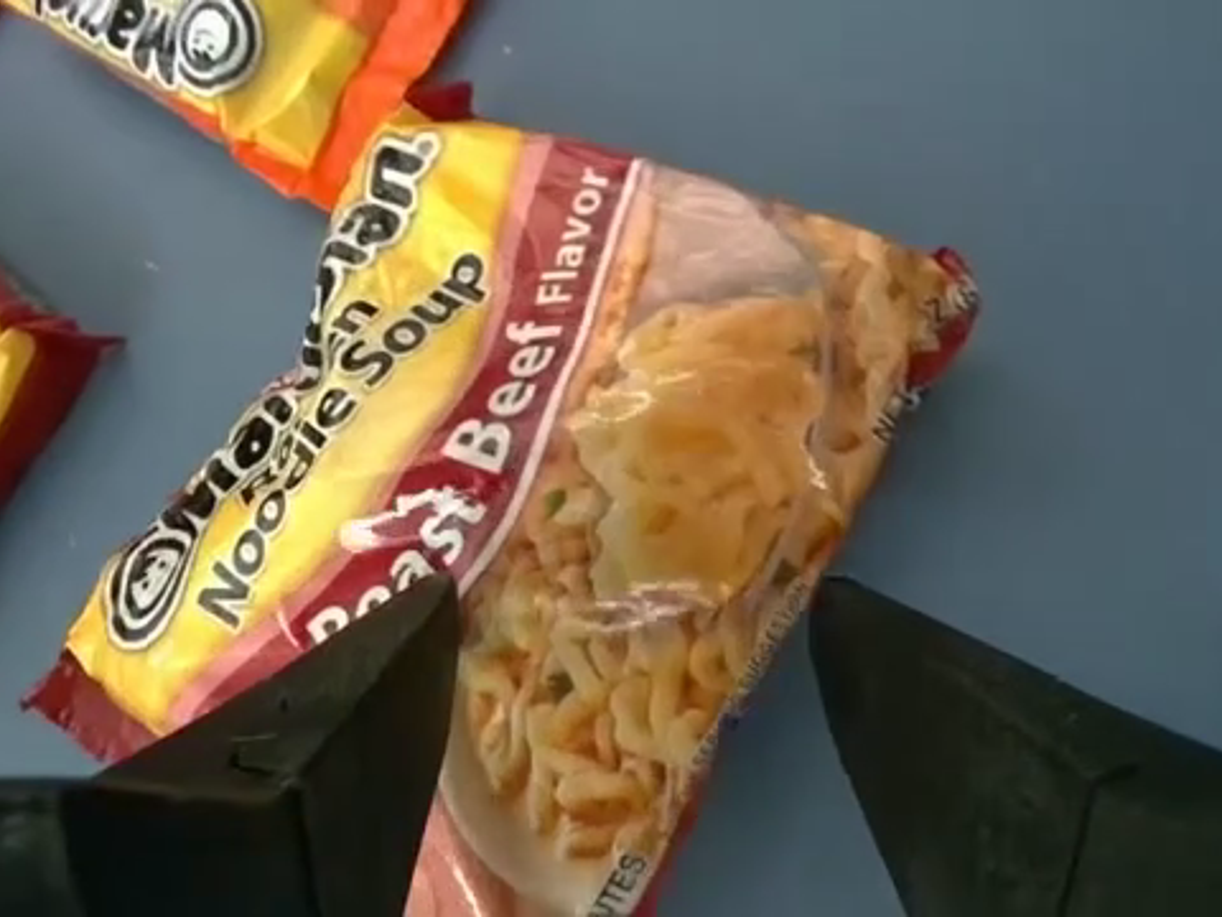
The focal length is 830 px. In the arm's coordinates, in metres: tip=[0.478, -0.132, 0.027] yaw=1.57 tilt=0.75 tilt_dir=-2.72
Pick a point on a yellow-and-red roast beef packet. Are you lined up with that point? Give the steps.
Yellow-and-red roast beef packet: at (607, 485)
Where the gripper would land if lowered straight down: (638, 609)
Offset right in the image ≈ -0.001 m
Offset up in the image ≈ 0.014 m
Image right, in the arm's axes = (cos(yaw), sin(yaw)) = (cos(1.57), sin(1.57)) = (0.001, 1.000)
Image up, in the arm's axes = (-sin(yaw), cos(yaw)) = (-1.000, 0.001)
Move = offset right * image right + offset up * image up = -0.001 * (0.001, 1.000) + 0.014 * (-1.000, 0.001) = (-0.014, -0.001) m
New position = tip + move = (0.478, -0.132) + (-0.014, -0.001) = (0.464, -0.133) m
Length of the move = sqrt((-0.014)^2 + (-0.001)^2) = 0.014 m
Lined up (within 0.02 m)? 0.014 < 0.02, so yes
